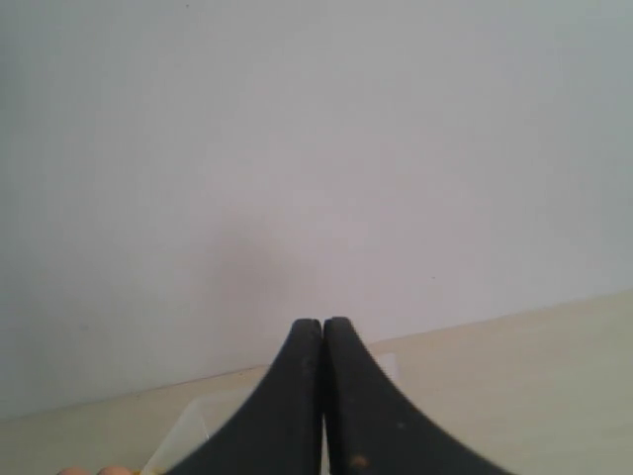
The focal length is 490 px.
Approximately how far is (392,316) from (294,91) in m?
0.339

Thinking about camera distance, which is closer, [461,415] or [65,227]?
[461,415]

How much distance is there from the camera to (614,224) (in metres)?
0.633

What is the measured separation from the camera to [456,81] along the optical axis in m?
0.598

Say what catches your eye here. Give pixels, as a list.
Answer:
- clear box (189, 428)

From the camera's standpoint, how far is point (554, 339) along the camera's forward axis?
59.7 centimetres

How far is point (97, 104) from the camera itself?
2.109 feet

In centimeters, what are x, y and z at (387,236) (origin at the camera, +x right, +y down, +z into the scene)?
(9.8, 2.6, 66.2)

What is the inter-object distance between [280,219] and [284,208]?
0.054ft

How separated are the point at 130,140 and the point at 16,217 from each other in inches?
8.40

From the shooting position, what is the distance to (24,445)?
678 millimetres

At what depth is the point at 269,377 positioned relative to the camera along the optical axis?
0.088 meters

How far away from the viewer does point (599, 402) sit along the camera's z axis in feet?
1.542

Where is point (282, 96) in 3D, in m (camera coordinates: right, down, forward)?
(-0.041, -0.153, 0.620)

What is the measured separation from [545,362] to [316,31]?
46.9 centimetres

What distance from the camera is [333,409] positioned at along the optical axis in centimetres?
9.1

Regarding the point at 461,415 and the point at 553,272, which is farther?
the point at 553,272
